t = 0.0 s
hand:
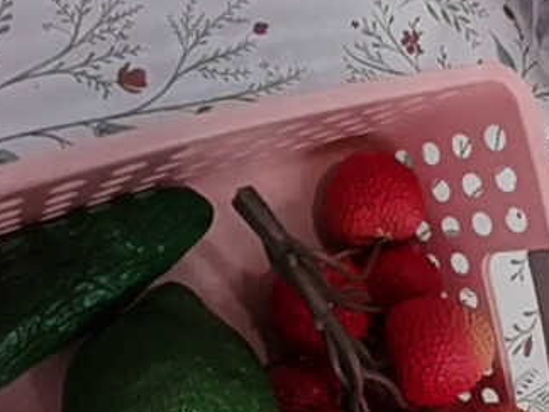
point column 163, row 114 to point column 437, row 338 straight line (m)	0.123
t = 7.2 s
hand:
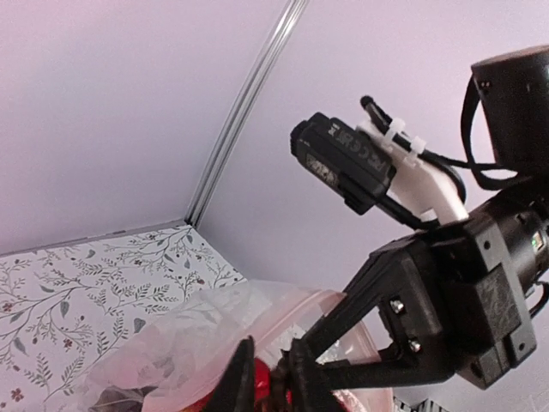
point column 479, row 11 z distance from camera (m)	0.381
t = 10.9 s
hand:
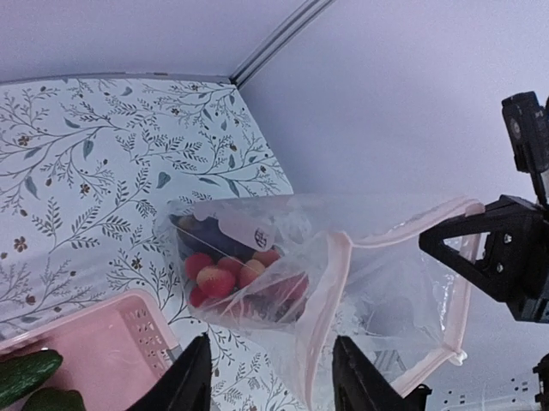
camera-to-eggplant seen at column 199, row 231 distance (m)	0.371
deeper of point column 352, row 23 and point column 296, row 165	point column 296, row 165
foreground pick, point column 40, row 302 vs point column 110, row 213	point column 40, row 302
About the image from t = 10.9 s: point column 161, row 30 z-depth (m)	0.397
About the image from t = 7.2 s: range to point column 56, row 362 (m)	0.262
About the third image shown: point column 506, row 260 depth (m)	0.148
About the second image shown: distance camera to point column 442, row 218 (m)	0.119
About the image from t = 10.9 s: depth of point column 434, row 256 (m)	0.182
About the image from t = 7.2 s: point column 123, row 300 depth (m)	0.414
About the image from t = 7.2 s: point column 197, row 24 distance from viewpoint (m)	0.432
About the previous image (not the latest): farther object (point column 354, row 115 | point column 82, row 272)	point column 354, row 115
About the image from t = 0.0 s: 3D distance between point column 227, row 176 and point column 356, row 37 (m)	0.093
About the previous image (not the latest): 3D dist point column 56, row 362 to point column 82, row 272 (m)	0.176
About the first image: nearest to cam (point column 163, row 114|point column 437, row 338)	point column 437, row 338
